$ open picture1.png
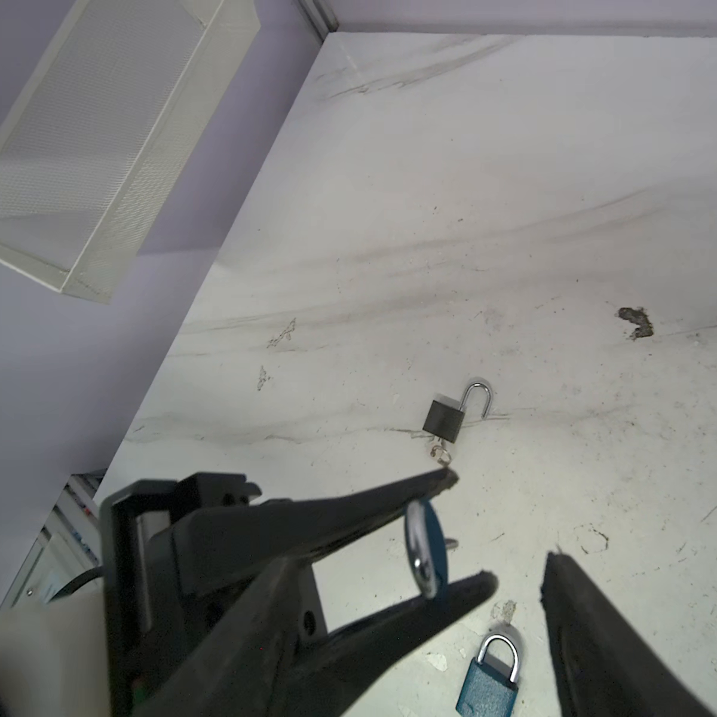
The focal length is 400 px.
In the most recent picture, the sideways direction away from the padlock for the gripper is left.
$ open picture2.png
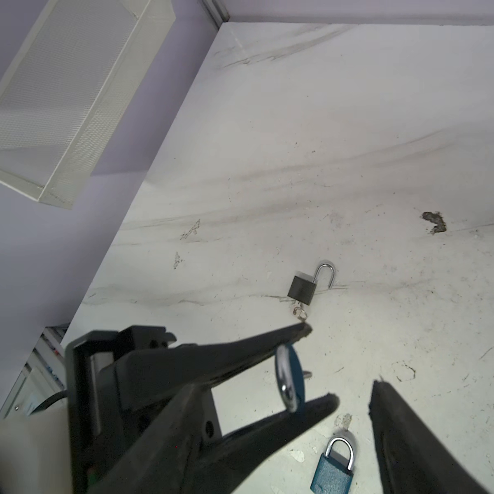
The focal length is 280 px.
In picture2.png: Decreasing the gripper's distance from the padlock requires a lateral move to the right.
